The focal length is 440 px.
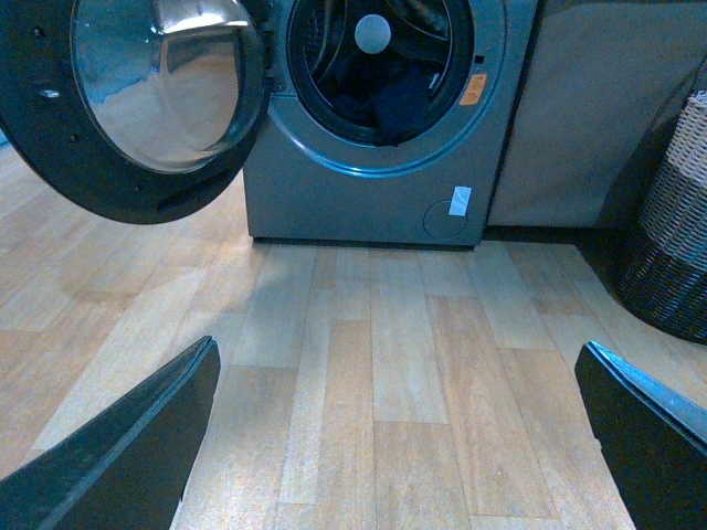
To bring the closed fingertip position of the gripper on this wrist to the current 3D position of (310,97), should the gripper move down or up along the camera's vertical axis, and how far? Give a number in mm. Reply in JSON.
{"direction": "up", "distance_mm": 397}

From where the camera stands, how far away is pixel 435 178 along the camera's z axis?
41.45 inches

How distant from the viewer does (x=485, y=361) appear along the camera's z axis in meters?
0.865

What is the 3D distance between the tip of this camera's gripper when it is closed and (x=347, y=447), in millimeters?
638

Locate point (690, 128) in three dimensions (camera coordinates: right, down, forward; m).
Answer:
(0.670, -0.283, 0.867)

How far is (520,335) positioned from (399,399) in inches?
12.93

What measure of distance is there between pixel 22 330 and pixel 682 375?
1305 mm

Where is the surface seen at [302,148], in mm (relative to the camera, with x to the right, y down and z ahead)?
(-117, -283, 1013)

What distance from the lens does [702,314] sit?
909mm

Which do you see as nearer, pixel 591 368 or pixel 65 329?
pixel 591 368

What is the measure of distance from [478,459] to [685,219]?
2.128ft

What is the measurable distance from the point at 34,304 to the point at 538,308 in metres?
1.101

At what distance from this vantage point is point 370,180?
1.058 m

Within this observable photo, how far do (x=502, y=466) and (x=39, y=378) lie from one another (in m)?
0.790

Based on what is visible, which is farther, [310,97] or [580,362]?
[310,97]

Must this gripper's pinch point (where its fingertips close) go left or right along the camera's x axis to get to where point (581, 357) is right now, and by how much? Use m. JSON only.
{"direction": "right", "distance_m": 0.042}

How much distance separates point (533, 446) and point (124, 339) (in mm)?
765

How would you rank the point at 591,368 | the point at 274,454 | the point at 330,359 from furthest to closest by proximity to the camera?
the point at 330,359
the point at 274,454
the point at 591,368

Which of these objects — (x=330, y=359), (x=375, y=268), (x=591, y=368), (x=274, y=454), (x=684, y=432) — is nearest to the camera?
(x=684, y=432)

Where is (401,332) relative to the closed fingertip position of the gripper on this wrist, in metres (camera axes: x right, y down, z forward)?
(0.090, 0.109, 0.813)

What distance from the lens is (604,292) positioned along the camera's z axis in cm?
107.2

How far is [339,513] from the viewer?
1.960 ft

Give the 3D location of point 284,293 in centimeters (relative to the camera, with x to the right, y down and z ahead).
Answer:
(-15.4, 4.9, 99.4)

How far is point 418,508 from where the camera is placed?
60.9 cm

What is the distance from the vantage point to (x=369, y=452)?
681 mm

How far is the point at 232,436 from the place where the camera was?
68.7 cm
